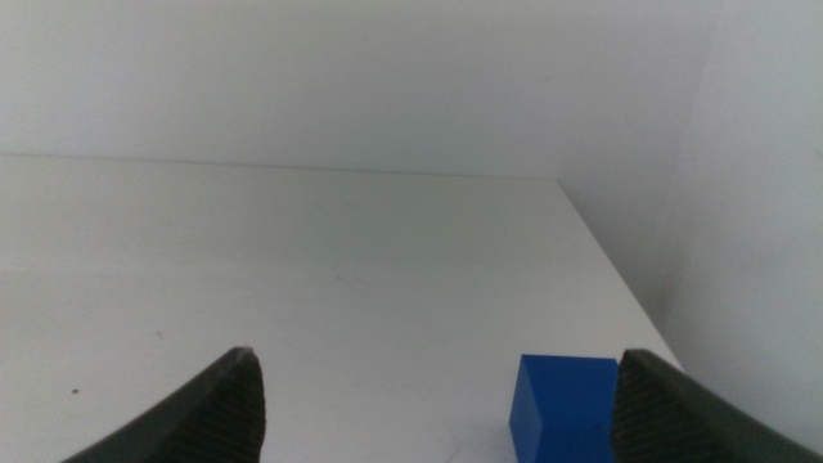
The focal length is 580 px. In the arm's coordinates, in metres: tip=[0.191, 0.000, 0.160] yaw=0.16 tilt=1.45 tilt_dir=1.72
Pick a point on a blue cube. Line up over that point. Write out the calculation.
Blue cube: at (563, 404)
Where the gripper would land: below the image
Error right in the image ≈ 0.074 m
Error up in the image ≈ 0.113 m
Image right, in the arm's axes = (cos(yaw), sin(yaw)) = (cos(0.16), sin(0.16)) = (0.987, 0.159)
Image up, in the arm's axes = (-sin(yaw), cos(yaw)) = (-0.159, 0.987)
Move = error right × image right + error up × image up = 0.074 × (0.987, 0.159) + 0.113 × (-0.159, 0.987) = (0.055, 0.123) m
Goal = tip + move = (0.191, 0.000) + (0.055, 0.123) = (0.246, 0.123) m
Distance to move = √(0.055² + 0.123²) = 0.135 m
Lined up before moving (within 0.02 m)? 0.135 ≥ 0.02, so no
